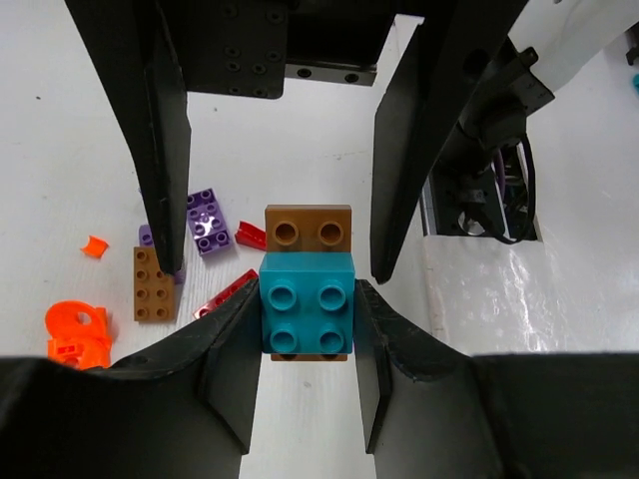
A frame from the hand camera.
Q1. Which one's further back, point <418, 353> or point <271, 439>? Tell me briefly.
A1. Probably point <271, 439>.

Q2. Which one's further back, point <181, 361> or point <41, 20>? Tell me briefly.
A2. Probably point <41, 20>.

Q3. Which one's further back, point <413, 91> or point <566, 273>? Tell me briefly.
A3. Probably point <566, 273>.

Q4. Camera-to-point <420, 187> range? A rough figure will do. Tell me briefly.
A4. Estimated at 13 cm.

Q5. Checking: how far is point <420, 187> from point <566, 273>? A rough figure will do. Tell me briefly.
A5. 34 cm or so.

